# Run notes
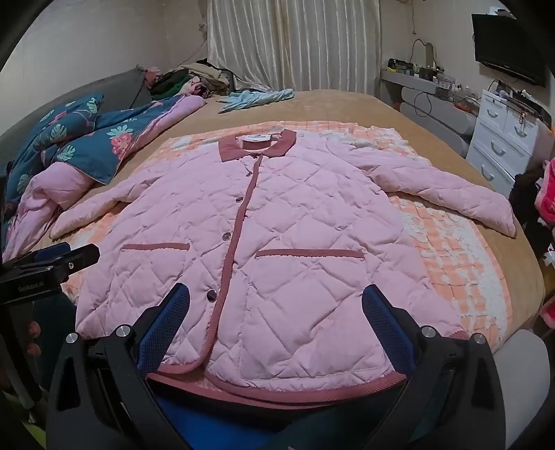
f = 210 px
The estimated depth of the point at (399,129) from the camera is 0.711 meters.
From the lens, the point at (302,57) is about 2.035 meters away.
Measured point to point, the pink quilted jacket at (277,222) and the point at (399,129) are 0.759 meters apart.
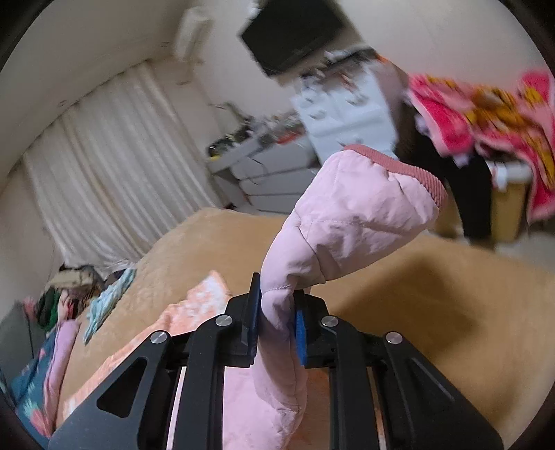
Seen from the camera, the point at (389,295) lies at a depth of 0.233 meters.
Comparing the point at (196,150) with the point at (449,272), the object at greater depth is the point at (196,150).
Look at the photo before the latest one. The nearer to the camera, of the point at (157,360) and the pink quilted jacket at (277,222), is the point at (157,360).
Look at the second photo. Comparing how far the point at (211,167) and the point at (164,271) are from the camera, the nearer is the point at (164,271).
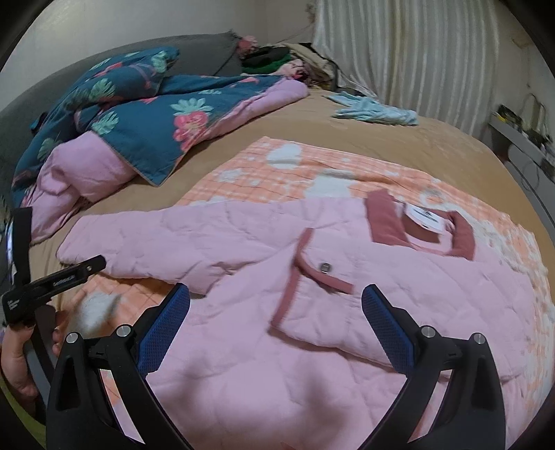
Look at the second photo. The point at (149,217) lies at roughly 2.255 meters from the camera.
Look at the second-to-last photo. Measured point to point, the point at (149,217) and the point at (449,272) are 2.704 meters apart.
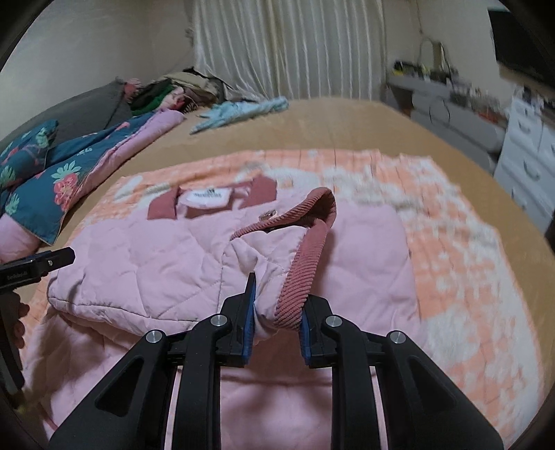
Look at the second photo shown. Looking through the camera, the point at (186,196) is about 2.471 meters away.
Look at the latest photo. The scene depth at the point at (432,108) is 1.172 meters.
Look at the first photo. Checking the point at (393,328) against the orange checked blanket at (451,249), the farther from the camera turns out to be the orange checked blanket at (451,249).
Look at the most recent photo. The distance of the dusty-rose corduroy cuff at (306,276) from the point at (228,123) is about 0.950 meters.
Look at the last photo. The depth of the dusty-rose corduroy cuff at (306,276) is 0.102 meters.
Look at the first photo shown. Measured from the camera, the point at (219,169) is 0.499 meters away.
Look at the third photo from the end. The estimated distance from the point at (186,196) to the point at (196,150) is 0.631 meters.
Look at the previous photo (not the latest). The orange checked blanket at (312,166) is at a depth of 0.495 meters.
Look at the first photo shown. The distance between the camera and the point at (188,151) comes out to 0.691 meters.
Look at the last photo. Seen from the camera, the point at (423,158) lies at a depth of 0.451 meters.
